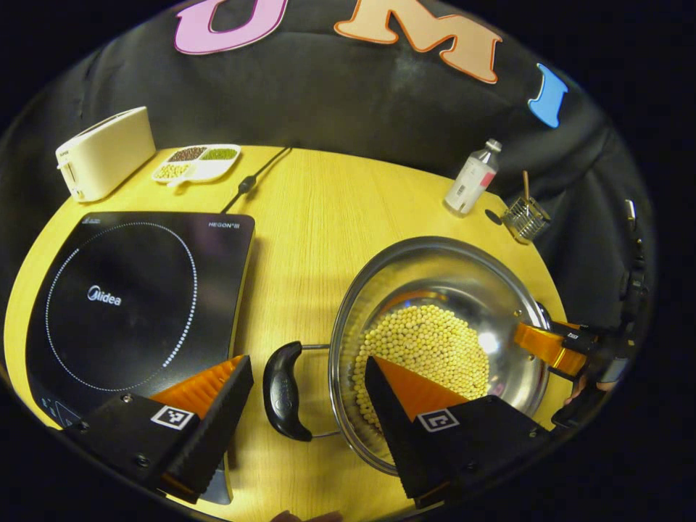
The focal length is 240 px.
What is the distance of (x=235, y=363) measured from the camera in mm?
117

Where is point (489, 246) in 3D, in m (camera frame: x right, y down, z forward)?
(0.279, -0.033, 0.391)

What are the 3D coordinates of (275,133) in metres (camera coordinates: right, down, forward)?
(-0.141, -0.311, 0.408)

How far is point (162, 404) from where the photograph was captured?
0.053 meters

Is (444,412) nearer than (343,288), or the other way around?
(444,412)

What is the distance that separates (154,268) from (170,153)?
41.4cm

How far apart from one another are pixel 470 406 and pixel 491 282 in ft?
0.626

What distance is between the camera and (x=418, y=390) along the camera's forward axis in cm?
10.0

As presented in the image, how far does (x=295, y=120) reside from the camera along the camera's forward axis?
0.387m

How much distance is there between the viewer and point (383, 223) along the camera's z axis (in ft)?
1.106

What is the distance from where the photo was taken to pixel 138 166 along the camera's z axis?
0.935 ft

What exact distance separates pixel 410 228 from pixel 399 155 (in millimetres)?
255

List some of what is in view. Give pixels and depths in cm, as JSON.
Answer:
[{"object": "counter", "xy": [311, 217], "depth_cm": 30.5}, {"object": "induction cooktop", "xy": [137, 290], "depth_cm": 13.4}, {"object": "pot", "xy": [434, 333], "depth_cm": 21.8}]

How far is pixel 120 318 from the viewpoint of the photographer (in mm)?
114

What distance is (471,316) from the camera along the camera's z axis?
0.768 feet

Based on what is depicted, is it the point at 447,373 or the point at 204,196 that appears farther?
the point at 204,196

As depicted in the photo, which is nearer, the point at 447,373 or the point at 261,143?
the point at 447,373

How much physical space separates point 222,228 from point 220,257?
1.63 inches
